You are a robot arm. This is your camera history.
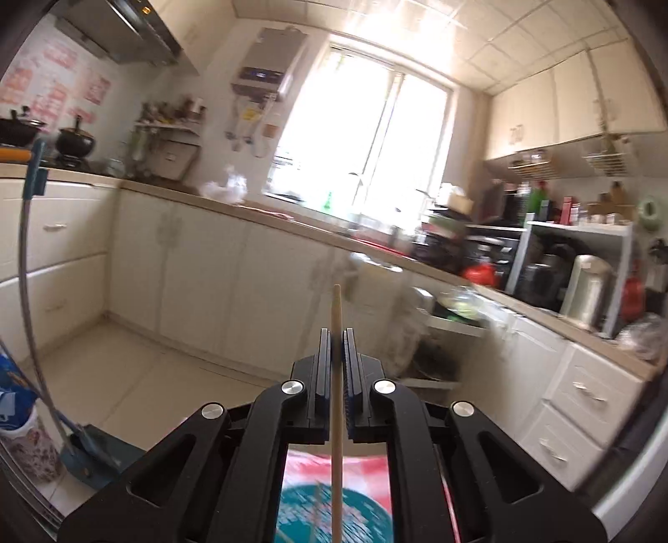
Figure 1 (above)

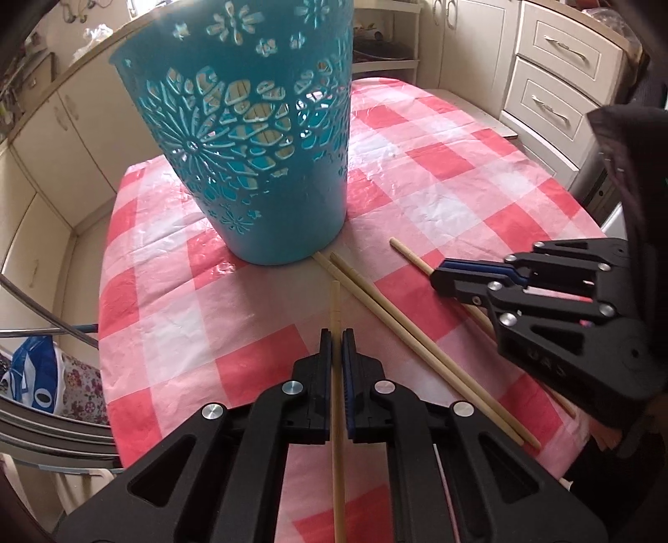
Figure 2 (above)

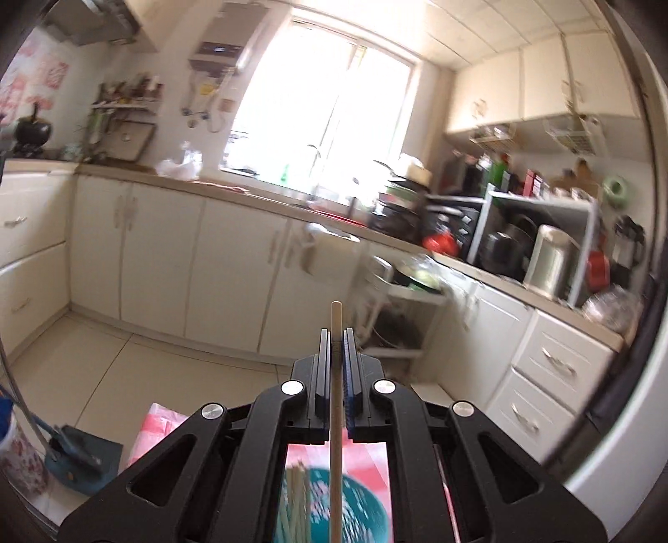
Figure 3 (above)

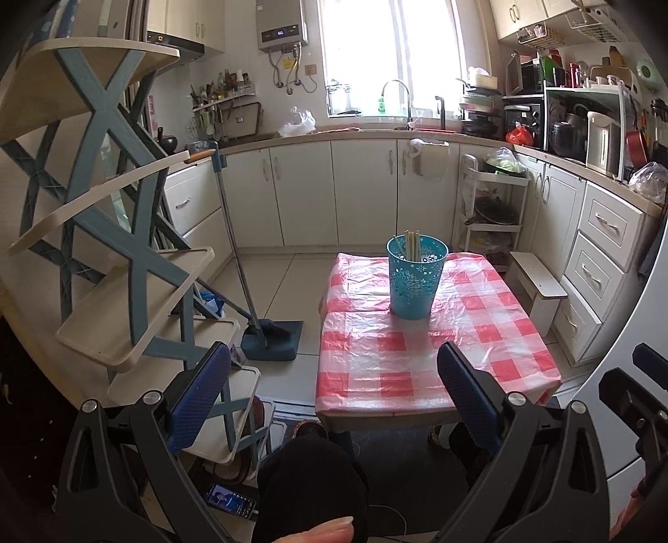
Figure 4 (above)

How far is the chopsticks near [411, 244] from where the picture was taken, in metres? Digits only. 0.565
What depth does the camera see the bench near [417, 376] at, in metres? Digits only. 0.428
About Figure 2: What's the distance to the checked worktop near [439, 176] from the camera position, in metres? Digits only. 0.218
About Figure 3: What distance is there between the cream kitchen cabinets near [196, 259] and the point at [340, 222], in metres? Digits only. 0.633
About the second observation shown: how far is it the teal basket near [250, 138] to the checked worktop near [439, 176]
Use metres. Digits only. 0.189
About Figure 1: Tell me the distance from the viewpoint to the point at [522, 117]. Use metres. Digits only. 1.097
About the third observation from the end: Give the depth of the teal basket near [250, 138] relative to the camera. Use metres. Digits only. 0.090
